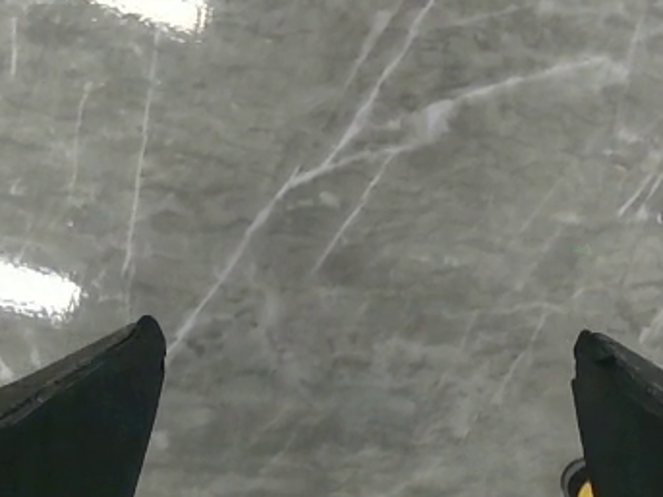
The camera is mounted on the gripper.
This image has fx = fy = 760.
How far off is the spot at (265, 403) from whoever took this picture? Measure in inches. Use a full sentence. Relative to the camera, the spot at (265, 403) sits at a depth of 12.5 inches.
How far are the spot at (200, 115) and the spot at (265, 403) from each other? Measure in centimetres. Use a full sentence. The estimated distance from the spot at (265, 403) to the spot at (200, 115) is 12.0 centimetres.
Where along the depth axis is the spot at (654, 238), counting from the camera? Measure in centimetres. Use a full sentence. Seen from the camera, the spot at (654, 238) lies at a depth of 34.4 centimetres.
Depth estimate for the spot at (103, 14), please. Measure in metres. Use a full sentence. The distance between the lens and the spot at (103, 14) is 0.280 metres.
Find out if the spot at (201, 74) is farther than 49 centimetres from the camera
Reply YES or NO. NO.
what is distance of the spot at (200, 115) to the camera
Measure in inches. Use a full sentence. Seen from the camera, the spot at (200, 115) lies at a depth of 11.5 inches.
